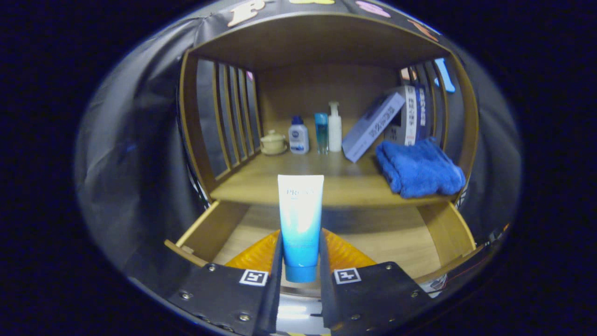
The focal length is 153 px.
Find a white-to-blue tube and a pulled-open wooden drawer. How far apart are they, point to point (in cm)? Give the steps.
White-to-blue tube: pixel (299, 224), depth ≈ 11.8 cm
Pulled-open wooden drawer: pixel (211, 231), depth ≈ 25.1 cm
Offset in the image plane ≈ 20.0 cm
Depth offset = 25.1 - 11.8 = 13.3 cm
Distance = √(offset in the image plane² + depth offset²) = √(20.0² + 13.3²) = 24.0 cm
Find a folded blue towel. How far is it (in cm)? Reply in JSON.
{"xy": [417, 170], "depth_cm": 20.6}
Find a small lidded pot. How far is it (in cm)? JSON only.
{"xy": [273, 142], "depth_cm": 46.7}
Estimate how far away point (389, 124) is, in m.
0.39
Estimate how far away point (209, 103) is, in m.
0.49
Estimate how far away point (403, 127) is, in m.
0.31
